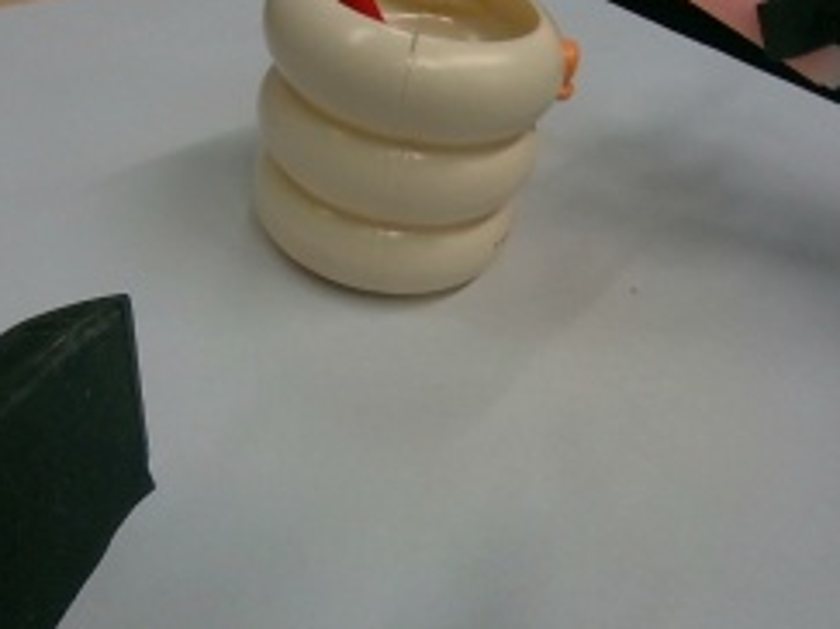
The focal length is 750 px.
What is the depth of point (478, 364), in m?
0.266
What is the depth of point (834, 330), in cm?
33.1
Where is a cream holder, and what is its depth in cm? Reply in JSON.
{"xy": [406, 98], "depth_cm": 22.3}
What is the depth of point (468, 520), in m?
0.218
